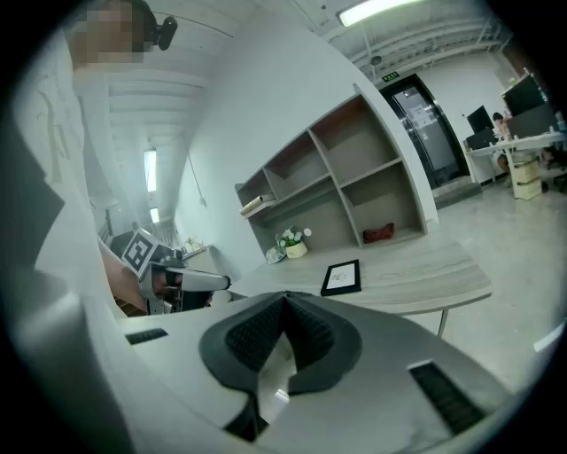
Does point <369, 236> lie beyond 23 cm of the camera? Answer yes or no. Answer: Yes.
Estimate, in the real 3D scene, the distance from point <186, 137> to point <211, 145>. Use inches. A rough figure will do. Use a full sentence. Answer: A straight line from point <186, 137> to point <211, 145> would be 39 in long.
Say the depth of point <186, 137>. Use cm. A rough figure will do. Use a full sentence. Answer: Point <186, 137> lies at roughly 164 cm from the camera.
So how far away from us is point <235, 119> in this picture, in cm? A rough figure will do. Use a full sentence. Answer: Point <235, 119> lies at roughly 92 cm from the camera.
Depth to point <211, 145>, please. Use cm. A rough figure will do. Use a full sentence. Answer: In this image, the depth of point <211, 145> is roughly 124 cm.
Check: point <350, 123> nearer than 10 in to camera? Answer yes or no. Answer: No.
